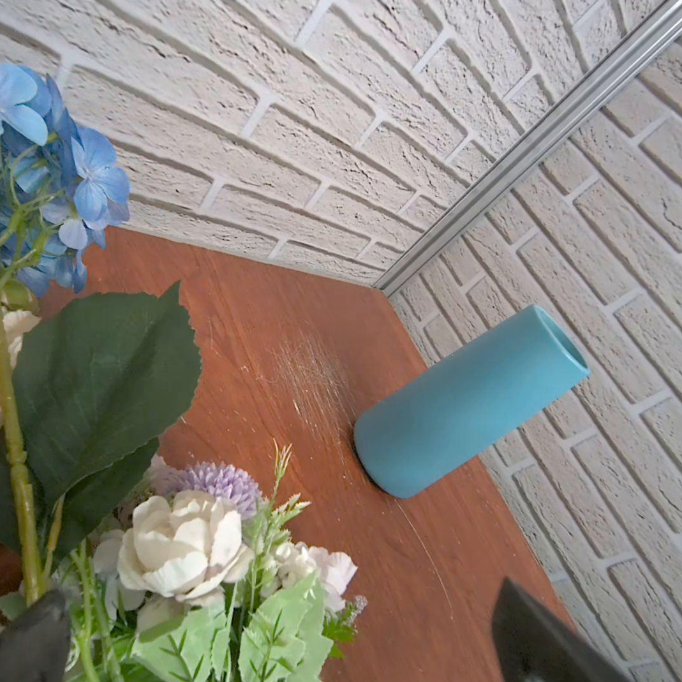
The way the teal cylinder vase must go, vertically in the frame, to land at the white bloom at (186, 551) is down.
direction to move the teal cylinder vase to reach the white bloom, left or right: left
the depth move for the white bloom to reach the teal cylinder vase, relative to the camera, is farther
